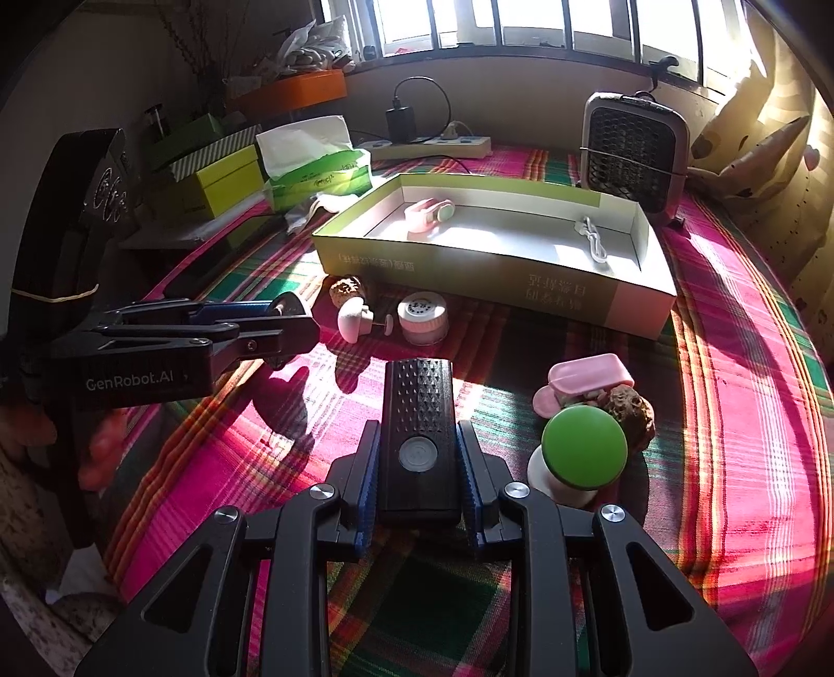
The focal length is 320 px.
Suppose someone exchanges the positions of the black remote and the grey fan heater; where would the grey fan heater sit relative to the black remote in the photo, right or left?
left

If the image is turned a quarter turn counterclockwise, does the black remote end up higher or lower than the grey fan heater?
lower

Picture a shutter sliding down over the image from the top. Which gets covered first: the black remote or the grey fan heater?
the grey fan heater

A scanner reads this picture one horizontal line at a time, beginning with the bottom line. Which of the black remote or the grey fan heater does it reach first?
the black remote

